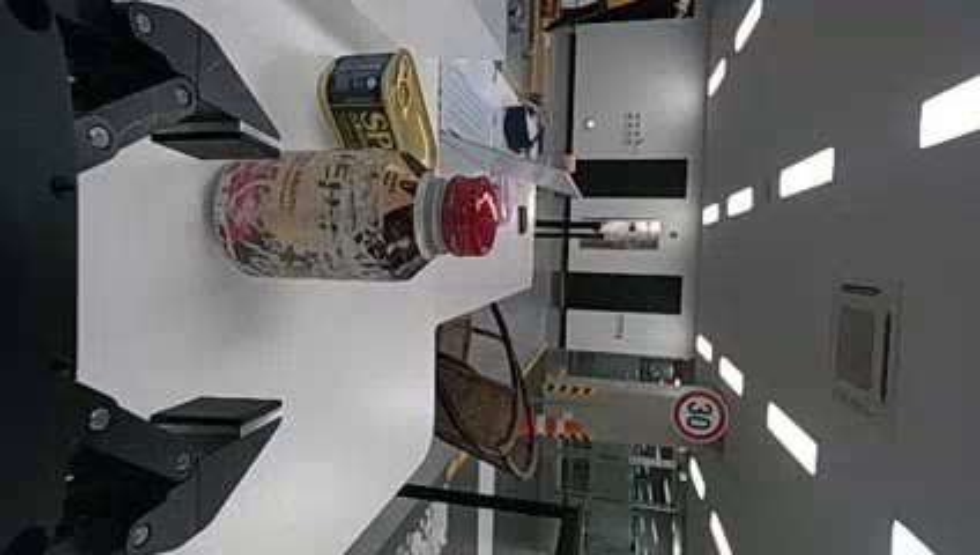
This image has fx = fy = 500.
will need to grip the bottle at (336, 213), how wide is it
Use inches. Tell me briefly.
About 2.3 inches across.

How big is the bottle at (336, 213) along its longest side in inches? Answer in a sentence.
It comes to about 5.3 inches.

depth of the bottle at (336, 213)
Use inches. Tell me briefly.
Maybe 8.7 inches.

